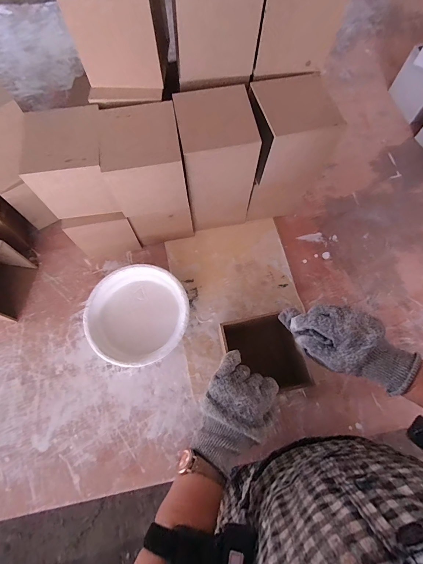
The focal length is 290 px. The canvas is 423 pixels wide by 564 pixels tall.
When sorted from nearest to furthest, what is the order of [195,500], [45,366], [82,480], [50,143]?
[195,500] → [50,143] → [82,480] → [45,366]

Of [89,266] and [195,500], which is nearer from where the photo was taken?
[195,500]

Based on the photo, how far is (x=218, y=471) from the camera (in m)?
0.338

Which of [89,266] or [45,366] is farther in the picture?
[89,266]

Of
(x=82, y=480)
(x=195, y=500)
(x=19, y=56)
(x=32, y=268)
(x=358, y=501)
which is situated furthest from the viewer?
(x=19, y=56)

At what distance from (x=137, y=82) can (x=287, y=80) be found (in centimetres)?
22.5

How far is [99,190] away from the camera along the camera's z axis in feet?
1.377

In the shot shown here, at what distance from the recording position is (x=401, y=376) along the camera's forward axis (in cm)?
33.9

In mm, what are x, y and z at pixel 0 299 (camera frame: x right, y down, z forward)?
(-360, 29, 498)

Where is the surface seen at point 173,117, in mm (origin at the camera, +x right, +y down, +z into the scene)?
(-53, -230, 407)

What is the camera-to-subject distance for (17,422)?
1.584 feet

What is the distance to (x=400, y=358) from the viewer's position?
0.357m

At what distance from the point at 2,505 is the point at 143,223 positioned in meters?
0.492

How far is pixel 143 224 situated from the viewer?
532 millimetres

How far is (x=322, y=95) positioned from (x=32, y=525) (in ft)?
4.894

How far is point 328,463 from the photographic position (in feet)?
0.951

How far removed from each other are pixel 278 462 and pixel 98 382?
31.3 centimetres

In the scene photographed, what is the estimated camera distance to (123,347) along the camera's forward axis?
497mm

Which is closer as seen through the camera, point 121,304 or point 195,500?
point 195,500

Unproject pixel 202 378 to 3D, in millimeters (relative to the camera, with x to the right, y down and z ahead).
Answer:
(-16, 165, 499)

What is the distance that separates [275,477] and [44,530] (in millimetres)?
1139

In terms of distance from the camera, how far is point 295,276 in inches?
22.41

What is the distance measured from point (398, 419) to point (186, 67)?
25.05 inches
